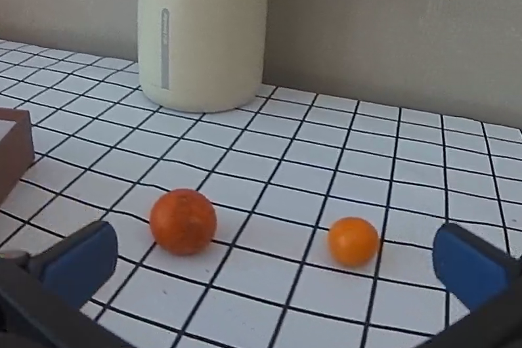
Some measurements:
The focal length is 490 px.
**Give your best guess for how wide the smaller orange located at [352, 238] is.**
31 mm

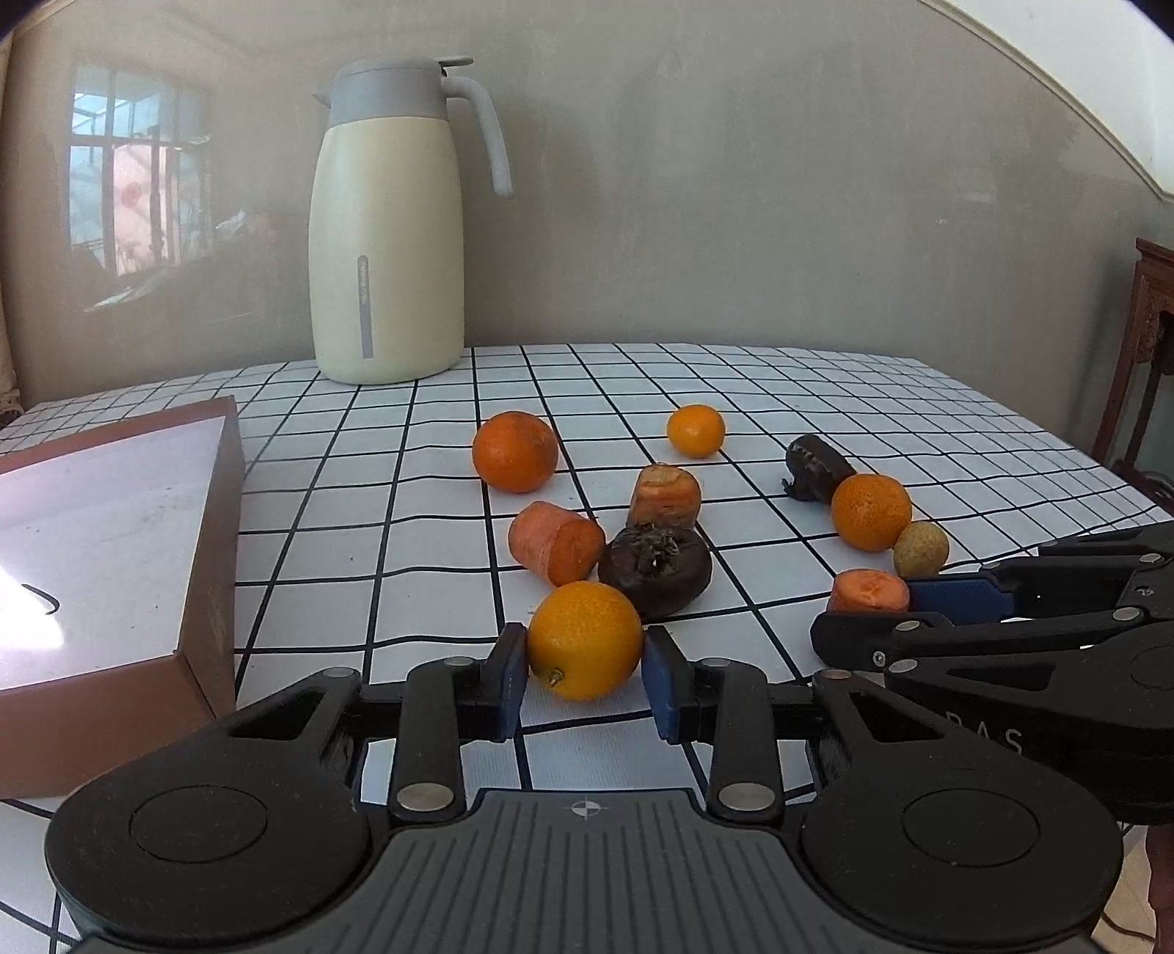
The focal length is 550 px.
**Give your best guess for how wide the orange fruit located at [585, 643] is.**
32 mm

